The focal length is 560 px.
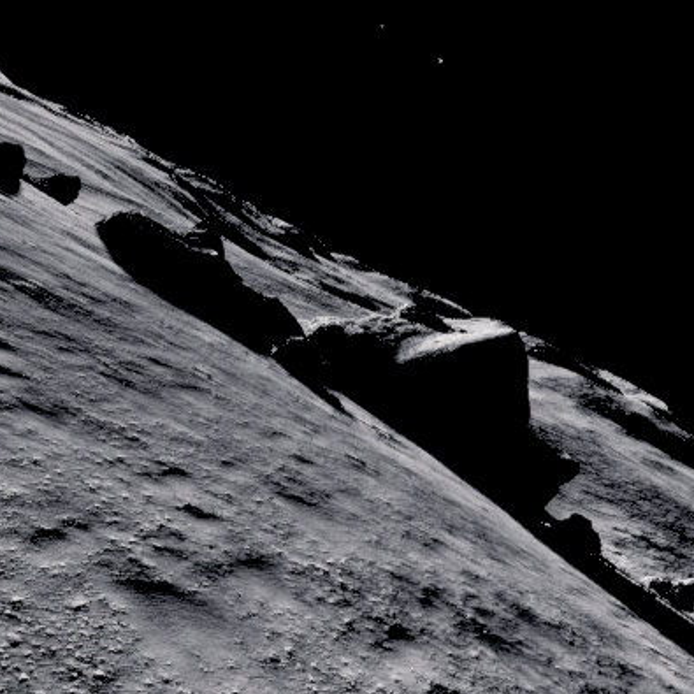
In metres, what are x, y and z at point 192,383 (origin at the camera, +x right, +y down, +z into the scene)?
(-3.55, 0.89, 12.58)

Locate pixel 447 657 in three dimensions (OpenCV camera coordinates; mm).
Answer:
(1422, 4433, 7537)

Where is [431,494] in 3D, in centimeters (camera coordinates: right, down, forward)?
(218, 394, 1454)

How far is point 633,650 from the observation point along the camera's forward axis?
11.9 meters

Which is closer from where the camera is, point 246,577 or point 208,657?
point 208,657

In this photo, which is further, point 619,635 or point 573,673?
point 619,635

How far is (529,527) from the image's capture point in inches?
748

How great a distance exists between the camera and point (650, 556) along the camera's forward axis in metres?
46.5

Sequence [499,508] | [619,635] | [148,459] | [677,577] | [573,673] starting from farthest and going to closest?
[677,577], [499,508], [619,635], [573,673], [148,459]

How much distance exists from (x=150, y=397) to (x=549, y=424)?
73009 millimetres

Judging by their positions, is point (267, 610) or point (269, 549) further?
point (269, 549)

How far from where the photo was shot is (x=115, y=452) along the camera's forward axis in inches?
322

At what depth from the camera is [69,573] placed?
17.8 feet

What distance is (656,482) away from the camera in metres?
73.6

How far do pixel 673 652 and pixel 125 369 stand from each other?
1484 cm

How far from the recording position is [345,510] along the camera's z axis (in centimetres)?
1043

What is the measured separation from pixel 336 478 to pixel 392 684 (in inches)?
218

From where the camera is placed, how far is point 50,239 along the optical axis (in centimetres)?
1800

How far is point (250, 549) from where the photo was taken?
7551mm

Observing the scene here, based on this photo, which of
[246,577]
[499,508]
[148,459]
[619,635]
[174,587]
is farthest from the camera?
[499,508]

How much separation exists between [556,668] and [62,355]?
1044 cm

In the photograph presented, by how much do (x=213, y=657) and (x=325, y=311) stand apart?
68.5m

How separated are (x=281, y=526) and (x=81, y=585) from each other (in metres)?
3.72
